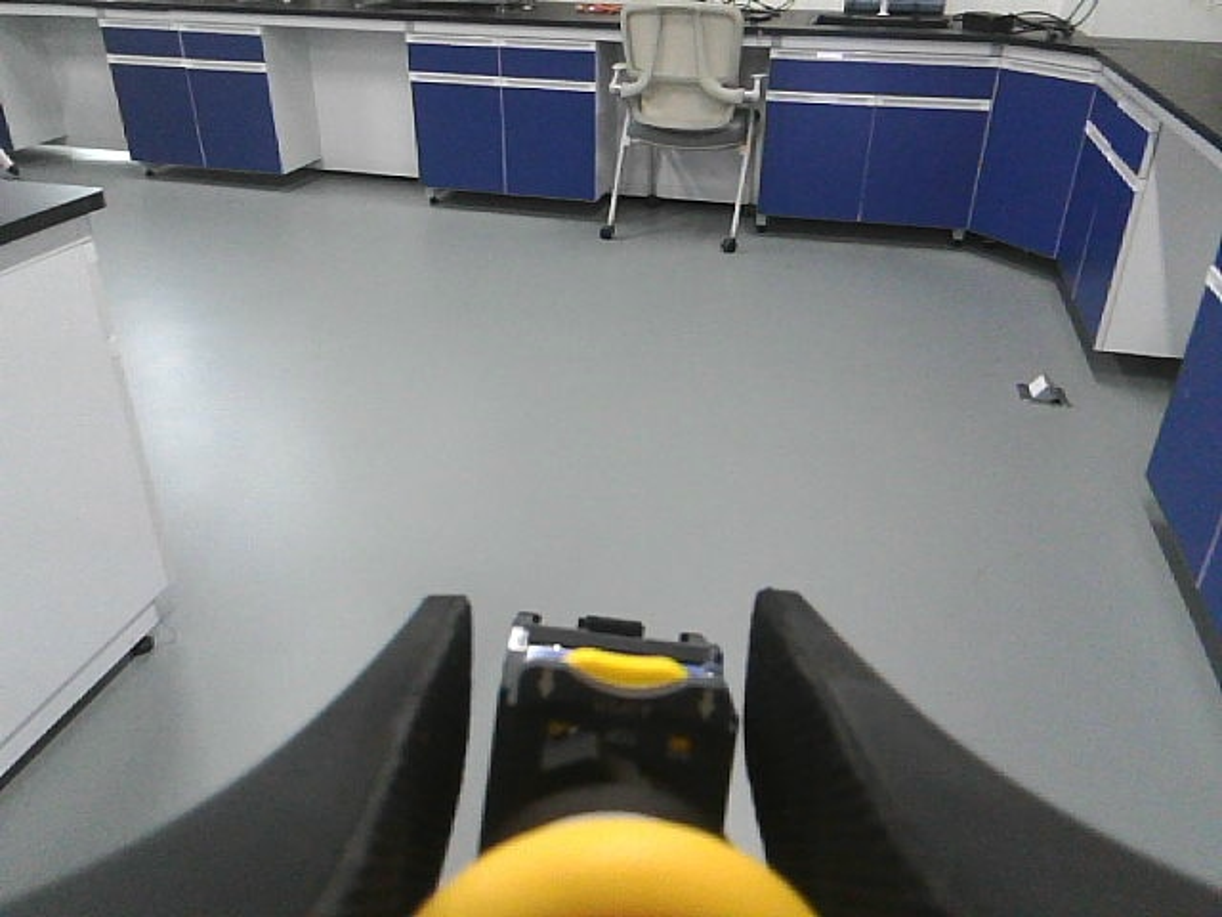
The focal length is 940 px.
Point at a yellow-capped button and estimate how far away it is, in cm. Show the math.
Position in the image: (621, 669)
Endpoints: (567, 663), (686, 677)
Apparent size = √((686 − 567)² + (677 − 663)²) = 120 px
Real size ≈ 1.4 cm
Depth = focal length × real size / apparent size = 940 × 1.4 / 120 = 11.0 cm
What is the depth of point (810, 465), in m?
2.190
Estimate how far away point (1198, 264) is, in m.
2.384
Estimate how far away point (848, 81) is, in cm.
346.2
